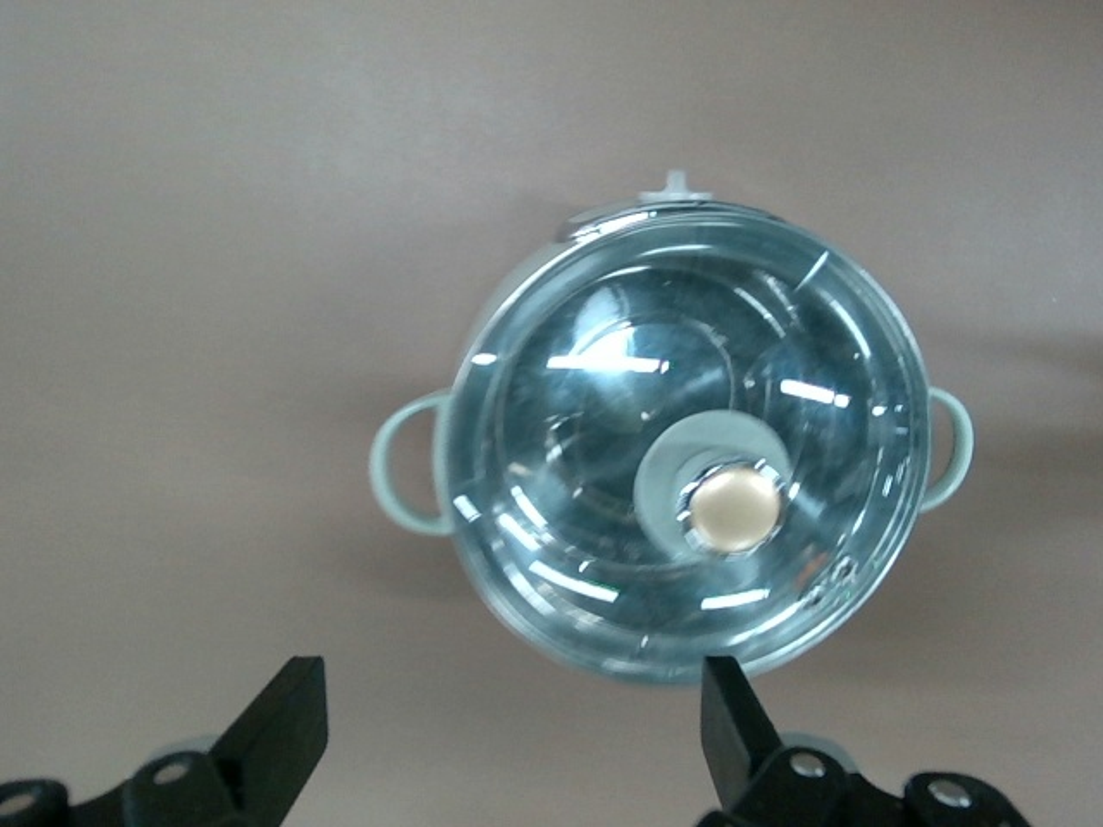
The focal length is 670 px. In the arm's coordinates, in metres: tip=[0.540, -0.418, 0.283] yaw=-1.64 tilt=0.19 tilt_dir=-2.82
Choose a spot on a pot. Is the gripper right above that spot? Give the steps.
Pot: at (683, 431)
Going straight down, the gripper lands at: (508, 403)
Gap right in the image ≈ 0.071 m
Gap up in the image ≈ 0.026 m, after correcting for the viewing angle (in raw pixels, the point is below the landing spot)
Image right, in the arm's axes = (cos(yaw), sin(yaw)) = (cos(-1.64), sin(-1.64)) = (-0.069, -0.998)
Image up, in the arm's axes = (-sin(yaw), cos(yaw)) = (0.998, -0.069)
Move = gap right * image right + gap up * image up = 0.071 * (-0.069, -0.998) + 0.026 * (0.998, -0.069) = (0.021, -0.073) m
Target = tip + move = (0.540, -0.418) + (0.021, -0.073) = (0.561, -0.491) m
Distance to move = sqrt(0.021^2 + (-0.073)^2) = 0.076 m
Lined up (within 0.02 m)? 0.076 >= 0.02, so no
